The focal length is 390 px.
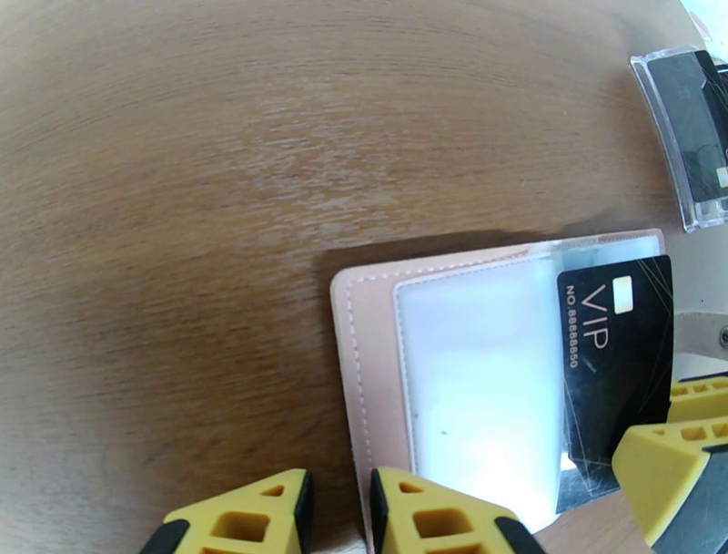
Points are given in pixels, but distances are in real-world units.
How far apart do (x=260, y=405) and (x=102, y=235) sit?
55 millimetres

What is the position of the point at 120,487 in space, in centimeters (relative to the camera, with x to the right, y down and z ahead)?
(-5.9, 5.2, 7.5)

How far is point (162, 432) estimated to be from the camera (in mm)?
79

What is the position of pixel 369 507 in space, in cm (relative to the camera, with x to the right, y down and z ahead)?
(0.6, 5.9, 9.0)

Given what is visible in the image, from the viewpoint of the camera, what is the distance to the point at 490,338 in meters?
0.095

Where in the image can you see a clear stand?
[692, 137]

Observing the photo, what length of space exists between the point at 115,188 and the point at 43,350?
0.045 m

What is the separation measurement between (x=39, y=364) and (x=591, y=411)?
6.08 inches

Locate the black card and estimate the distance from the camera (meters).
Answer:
(620, 364), 0.091 meters

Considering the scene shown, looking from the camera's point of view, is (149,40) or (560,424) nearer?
(149,40)

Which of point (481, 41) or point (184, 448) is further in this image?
point (481, 41)

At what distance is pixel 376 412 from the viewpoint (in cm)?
9.0

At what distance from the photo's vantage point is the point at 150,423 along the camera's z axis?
0.078 m

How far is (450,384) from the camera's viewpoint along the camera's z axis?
0.307 feet

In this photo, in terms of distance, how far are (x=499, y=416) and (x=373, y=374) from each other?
3.9 cm

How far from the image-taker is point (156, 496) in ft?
0.255

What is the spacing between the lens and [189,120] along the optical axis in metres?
0.081

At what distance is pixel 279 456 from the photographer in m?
0.087
